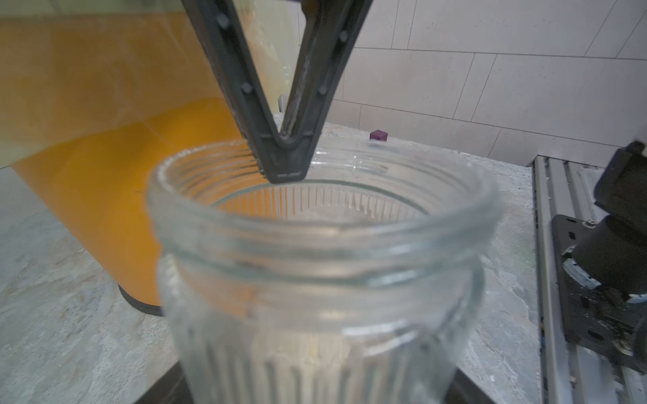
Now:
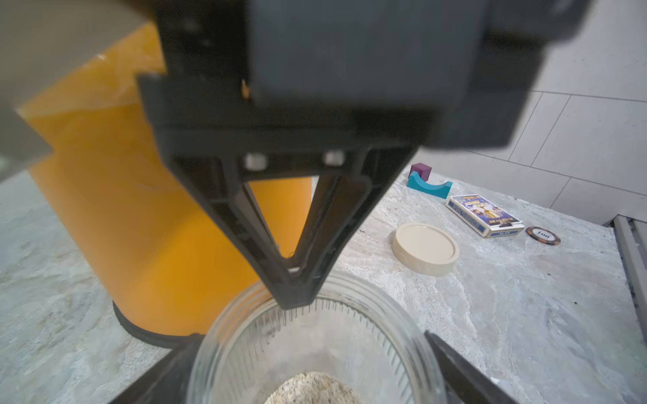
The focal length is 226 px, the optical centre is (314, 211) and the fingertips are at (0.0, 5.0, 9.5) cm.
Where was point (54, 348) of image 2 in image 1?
[81, 333]
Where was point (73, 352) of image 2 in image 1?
[98, 333]
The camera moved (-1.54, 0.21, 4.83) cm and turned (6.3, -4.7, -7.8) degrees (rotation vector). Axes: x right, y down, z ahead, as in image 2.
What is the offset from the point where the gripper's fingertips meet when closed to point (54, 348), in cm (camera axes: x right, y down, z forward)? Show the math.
Match in image 1: (81, 333)
Lens distortion: small
Without the rotation = (81, 333) rotated by (-6.3, 4.7, 7.8) degrees = (90, 324)
Shift in x = 90 - 54 = 36 px
Pixels from centre = 90 - 314 = -224 px
Depth = (focal length · move right - pixels from centre · move ahead) / shift = (226 · (-1.54) - (-224) · 4.83) / 36 = (-348.04 - (-1081.92)) / 36 = 733.88 / 36 = 20.4 cm
Right of the camera ≈ -23.6 cm
Down from the camera ≈ 11.7 cm
Offset = (right, down, depth) - fingertips = (-23.6, 11.7, 20.4) - (0.0, 5.0, 9.5) = (-23.6, 6.7, 10.9) cm
Would closing now pinch that exact spot? no
